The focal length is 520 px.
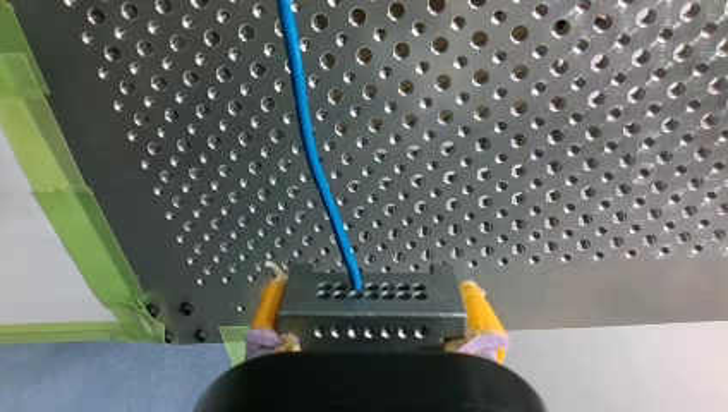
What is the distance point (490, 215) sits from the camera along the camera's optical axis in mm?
329

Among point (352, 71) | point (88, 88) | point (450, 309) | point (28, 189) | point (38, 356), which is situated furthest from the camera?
point (38, 356)

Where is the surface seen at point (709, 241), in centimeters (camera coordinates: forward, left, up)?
(32.4, -21.5, -1.3)

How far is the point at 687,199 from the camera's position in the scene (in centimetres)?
30.9

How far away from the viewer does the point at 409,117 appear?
299 mm

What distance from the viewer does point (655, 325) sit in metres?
0.378

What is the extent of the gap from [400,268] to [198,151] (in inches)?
6.10

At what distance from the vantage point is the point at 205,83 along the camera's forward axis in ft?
0.967

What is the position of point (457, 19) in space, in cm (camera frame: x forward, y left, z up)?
(26.5, -4.7, 10.3)

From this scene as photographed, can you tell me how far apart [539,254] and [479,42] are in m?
0.148

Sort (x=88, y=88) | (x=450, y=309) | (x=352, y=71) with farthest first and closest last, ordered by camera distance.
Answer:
(x=88, y=88), (x=352, y=71), (x=450, y=309)

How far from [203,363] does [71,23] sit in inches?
15.04

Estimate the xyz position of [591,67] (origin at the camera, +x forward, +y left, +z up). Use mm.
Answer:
(270, -117, 79)

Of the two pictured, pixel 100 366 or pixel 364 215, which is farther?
pixel 100 366

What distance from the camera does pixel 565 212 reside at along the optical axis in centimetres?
32.2

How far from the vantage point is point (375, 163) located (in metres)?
0.315

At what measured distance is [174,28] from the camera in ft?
0.914

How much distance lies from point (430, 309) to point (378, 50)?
0.192m

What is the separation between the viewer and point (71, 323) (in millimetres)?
443

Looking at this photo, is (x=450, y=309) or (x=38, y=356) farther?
(x=38, y=356)

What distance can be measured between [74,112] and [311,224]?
0.159 meters

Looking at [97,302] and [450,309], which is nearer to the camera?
[450,309]

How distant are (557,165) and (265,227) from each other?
0.627 feet
